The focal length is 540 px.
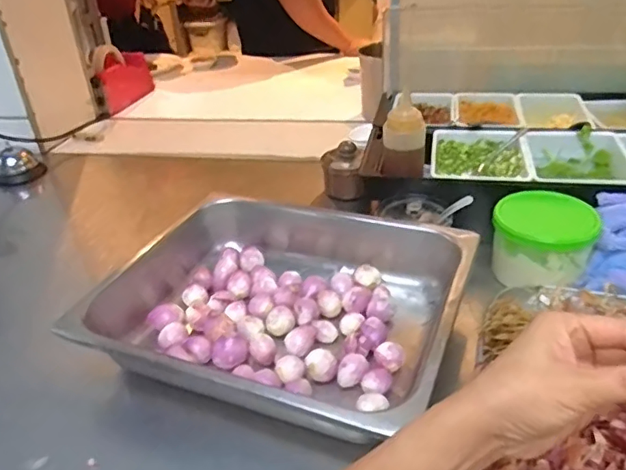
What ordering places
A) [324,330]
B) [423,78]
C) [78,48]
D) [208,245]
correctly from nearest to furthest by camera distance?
[324,330]
[208,245]
[423,78]
[78,48]

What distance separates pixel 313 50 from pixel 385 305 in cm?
133.0

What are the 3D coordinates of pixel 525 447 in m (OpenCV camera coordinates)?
(0.127, 0.127, 0.325)

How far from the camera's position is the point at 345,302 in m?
0.538

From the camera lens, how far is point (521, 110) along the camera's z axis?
2.699 feet

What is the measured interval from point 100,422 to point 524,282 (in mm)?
424

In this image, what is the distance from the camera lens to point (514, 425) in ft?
1.020

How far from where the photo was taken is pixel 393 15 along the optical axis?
82.9cm

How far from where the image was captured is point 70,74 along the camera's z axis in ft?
3.526

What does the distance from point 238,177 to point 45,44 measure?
472mm

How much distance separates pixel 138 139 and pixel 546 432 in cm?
94.3

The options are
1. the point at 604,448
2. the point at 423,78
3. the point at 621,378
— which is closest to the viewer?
the point at 621,378

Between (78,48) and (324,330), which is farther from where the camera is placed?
(78,48)

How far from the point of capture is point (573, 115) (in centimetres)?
80.0

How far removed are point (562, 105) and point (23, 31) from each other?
899 millimetres

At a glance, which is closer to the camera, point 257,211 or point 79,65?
point 257,211

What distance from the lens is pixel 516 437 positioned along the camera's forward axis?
1.032 feet

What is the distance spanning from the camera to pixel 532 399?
30.6 cm

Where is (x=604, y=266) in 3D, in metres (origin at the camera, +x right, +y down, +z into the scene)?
(0.293, 0.032, 0.546)

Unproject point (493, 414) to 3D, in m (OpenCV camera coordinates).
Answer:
(0.103, 0.103, 0.312)

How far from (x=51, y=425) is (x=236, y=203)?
303 mm

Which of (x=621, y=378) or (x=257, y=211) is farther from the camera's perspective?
(x=257, y=211)

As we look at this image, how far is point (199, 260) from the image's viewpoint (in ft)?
2.099
